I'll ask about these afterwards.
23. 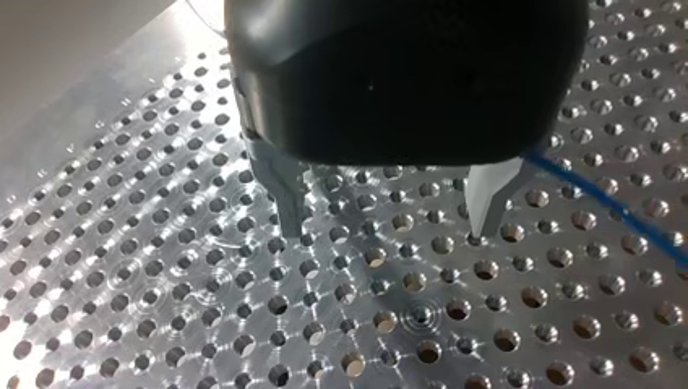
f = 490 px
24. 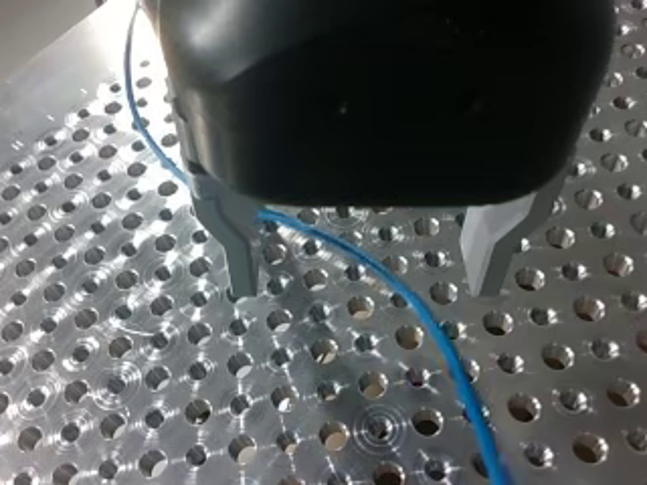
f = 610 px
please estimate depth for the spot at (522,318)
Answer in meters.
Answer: 0.20
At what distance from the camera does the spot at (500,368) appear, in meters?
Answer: 0.19
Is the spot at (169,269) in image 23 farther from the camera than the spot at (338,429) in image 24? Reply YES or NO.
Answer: YES.
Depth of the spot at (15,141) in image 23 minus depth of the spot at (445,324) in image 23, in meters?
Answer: 0.10
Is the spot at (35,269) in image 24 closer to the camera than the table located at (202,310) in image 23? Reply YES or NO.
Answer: NO.
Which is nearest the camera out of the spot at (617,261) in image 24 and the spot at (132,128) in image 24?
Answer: spot at (617,261) in image 24
